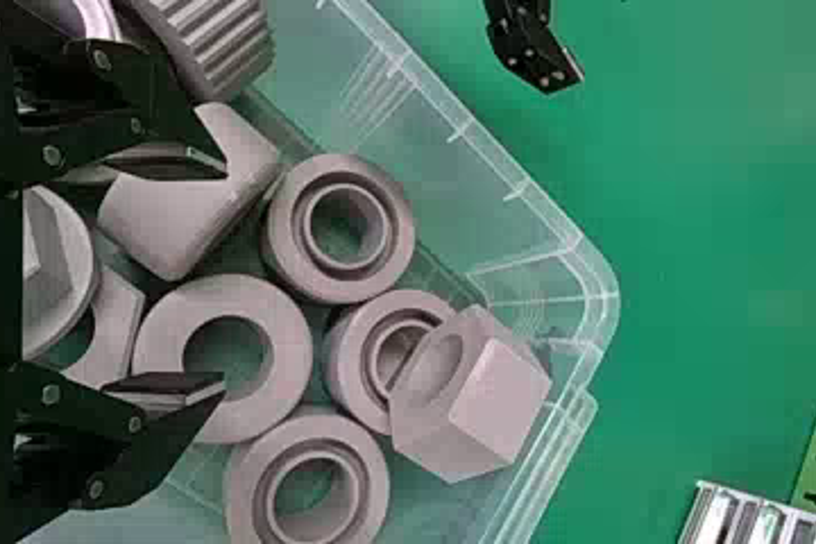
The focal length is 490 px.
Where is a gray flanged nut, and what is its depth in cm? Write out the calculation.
Pixel: (336, 187)
Opposite edges: (299, 292), (380, 171)
Span in pixels = √((380 − 299)² + (292 − 171)²) = 146 px
Physical span ≈ 9.8 cm
Distance = focal length × physical span ÷ span in pixels = 490 × 9.8 ÷ 146 = 32.9 cm
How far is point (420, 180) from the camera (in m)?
0.33
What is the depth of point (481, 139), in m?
0.27
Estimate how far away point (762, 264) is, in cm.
60.2
